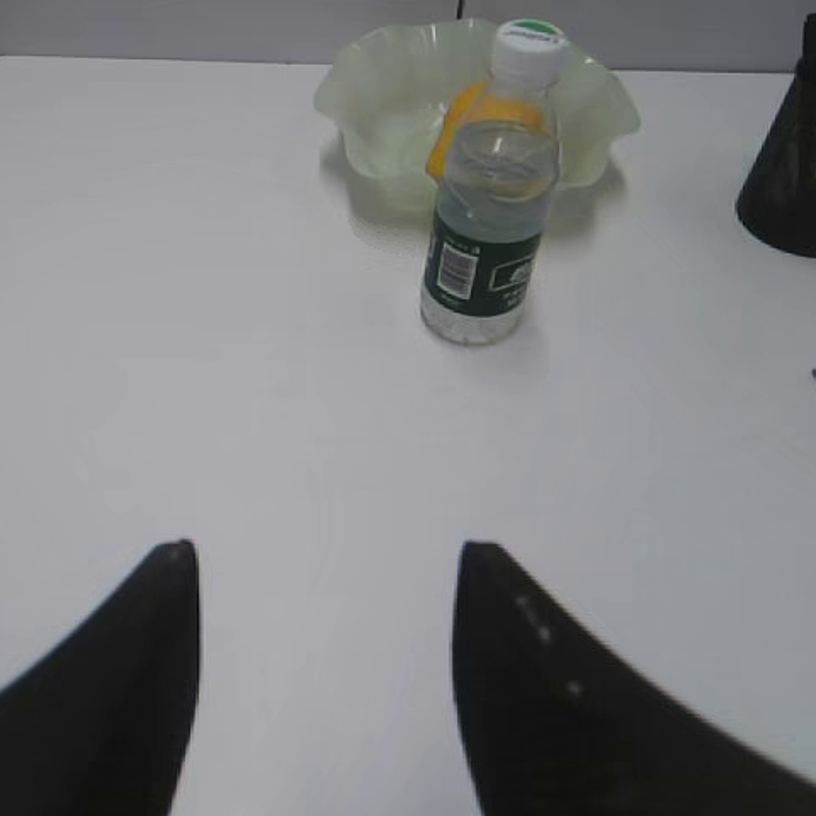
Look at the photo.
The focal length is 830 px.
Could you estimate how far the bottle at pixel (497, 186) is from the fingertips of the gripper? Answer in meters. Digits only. 0.324
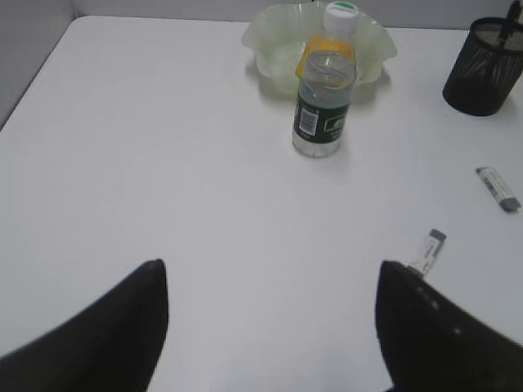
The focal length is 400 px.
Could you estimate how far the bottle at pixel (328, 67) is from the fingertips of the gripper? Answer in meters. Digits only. 0.319
